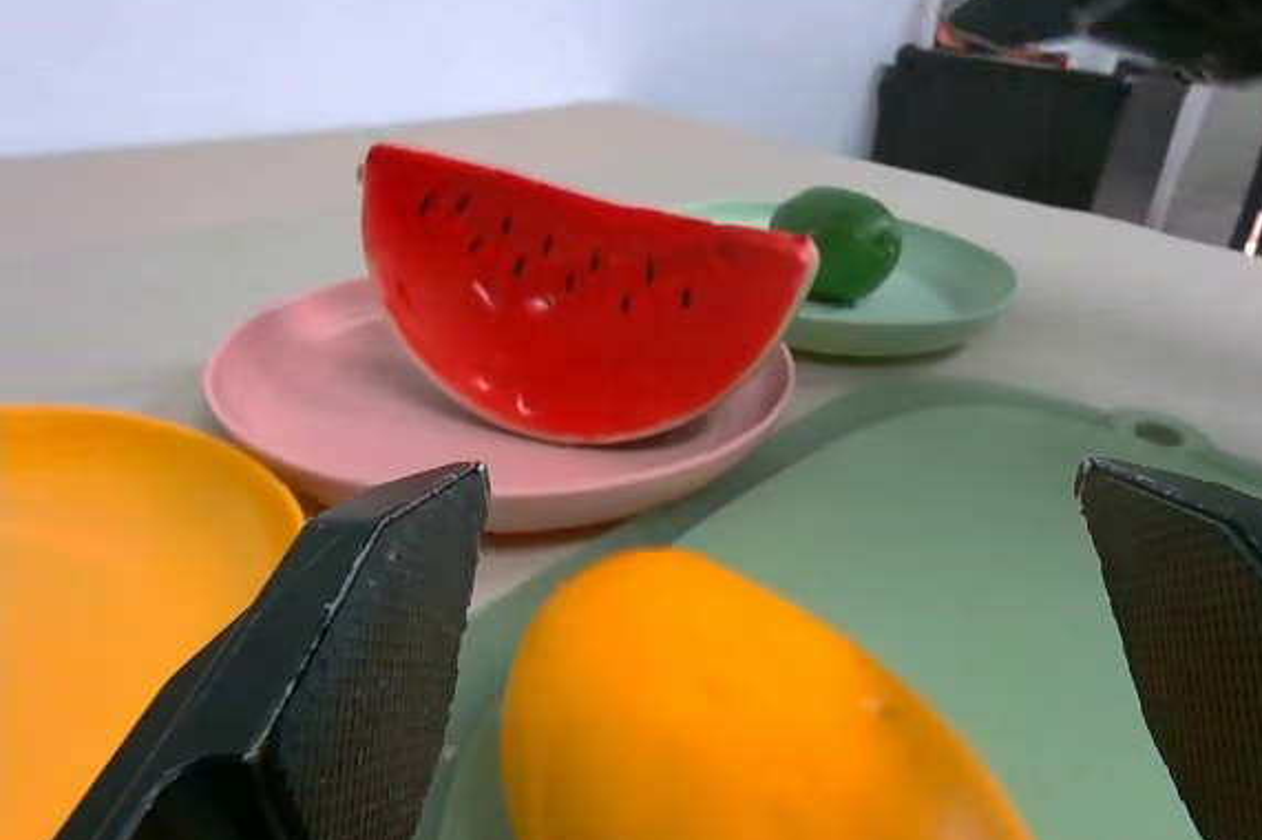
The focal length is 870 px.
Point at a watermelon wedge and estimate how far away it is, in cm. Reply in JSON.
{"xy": [582, 321], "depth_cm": 27.8}
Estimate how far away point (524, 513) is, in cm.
23.3
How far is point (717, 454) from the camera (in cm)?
25.5
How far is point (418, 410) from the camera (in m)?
0.297
